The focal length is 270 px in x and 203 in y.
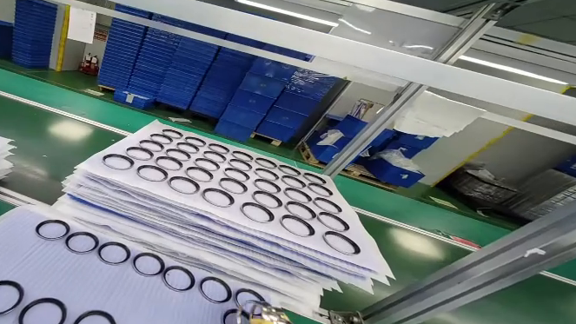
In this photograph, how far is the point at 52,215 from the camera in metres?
0.376

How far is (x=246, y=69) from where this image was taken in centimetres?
394.4

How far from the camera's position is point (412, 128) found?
3.715 ft

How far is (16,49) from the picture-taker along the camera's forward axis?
11.674 ft

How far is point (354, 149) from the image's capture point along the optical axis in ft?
3.753

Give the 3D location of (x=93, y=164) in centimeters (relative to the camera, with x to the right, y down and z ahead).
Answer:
(-29.7, 0.4, 37.0)

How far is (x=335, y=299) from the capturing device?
4.273 ft

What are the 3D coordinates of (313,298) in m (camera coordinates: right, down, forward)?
(0.040, 0.323, 0.549)

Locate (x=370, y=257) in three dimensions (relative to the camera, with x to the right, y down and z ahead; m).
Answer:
(0.113, 0.192, 0.507)

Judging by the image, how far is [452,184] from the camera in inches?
300.43

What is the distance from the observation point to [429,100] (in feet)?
3.487

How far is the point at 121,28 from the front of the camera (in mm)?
3205
